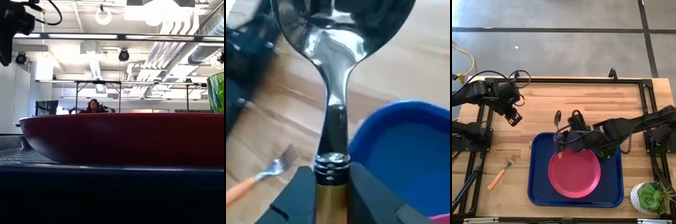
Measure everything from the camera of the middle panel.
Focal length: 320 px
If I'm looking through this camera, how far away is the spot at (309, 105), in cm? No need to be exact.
48
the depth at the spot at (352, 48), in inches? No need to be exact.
4
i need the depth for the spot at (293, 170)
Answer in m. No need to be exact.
0.46
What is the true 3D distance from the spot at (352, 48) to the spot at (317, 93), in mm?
383
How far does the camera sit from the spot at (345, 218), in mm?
82
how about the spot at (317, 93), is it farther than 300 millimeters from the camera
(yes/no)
Yes
